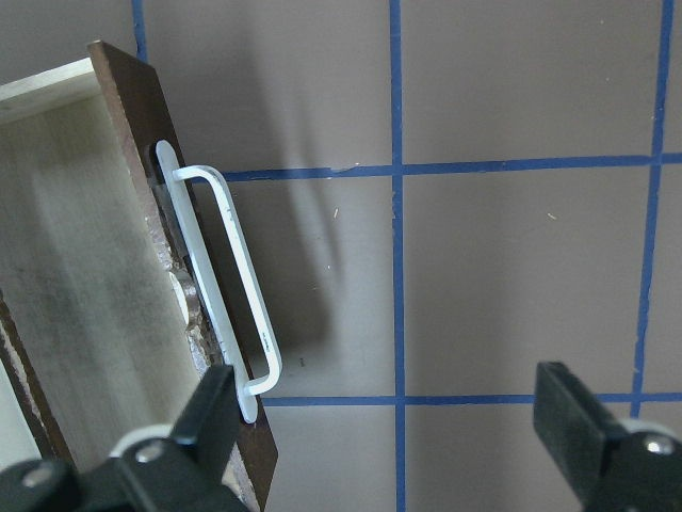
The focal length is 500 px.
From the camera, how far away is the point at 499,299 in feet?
1.60

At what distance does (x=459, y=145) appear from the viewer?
0.46 m

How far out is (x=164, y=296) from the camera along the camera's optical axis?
1.450 feet

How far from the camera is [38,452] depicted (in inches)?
15.10

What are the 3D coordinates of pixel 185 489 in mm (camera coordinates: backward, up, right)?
(-86, -41, -28)

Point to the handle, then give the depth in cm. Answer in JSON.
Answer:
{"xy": [249, 282], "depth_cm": 33.8}

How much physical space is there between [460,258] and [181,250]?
0.877ft

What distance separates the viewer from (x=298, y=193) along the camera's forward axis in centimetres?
47.8

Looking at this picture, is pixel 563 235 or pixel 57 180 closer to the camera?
pixel 57 180

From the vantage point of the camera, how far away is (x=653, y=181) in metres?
0.46

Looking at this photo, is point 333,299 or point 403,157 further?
point 333,299

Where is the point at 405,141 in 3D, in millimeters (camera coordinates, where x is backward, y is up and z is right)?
(-463, 105, 52)

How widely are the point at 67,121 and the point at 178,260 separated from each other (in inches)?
7.70

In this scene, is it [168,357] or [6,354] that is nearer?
[6,354]

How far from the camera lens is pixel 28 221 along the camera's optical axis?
1.426 feet

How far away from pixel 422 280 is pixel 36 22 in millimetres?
436

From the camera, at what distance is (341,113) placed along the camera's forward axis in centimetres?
46.2

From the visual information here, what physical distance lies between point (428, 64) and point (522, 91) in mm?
88
